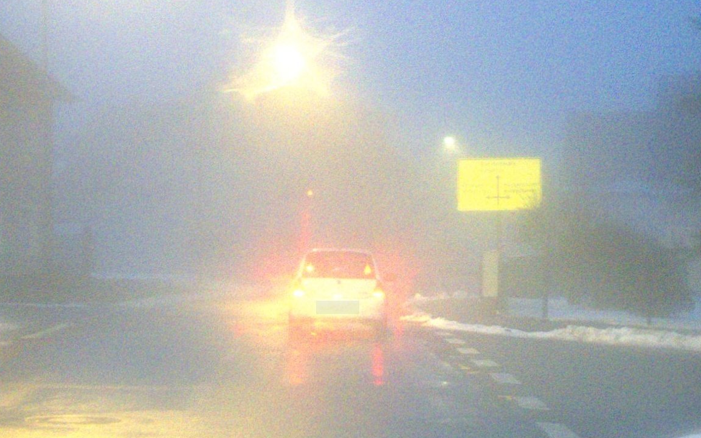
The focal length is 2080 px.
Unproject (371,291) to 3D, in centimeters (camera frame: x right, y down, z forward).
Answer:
(32, 113, 3255)

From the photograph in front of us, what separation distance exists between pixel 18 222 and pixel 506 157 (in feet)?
64.2

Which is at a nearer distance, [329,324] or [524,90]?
[329,324]

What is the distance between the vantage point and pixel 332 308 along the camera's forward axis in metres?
32.5

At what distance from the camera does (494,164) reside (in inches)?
2687

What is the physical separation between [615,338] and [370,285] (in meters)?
4.17

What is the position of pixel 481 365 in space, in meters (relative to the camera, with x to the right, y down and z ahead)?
(4.32, 4.78, 68.26)

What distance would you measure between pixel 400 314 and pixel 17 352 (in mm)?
8394

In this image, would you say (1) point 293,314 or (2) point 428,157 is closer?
(1) point 293,314

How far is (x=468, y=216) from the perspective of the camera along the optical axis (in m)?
68.2

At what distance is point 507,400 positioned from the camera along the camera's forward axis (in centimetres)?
6813

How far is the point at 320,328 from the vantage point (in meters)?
32.5

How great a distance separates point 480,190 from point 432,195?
1.60 meters

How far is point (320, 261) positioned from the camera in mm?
32756

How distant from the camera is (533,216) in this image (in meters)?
67.9

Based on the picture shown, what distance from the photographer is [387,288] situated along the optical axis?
32.6 metres

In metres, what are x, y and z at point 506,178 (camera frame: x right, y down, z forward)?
(5.11, -1.32, 68.13)

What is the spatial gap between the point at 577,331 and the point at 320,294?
183 inches

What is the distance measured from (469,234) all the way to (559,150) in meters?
4.01

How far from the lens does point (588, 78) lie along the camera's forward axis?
67512 millimetres
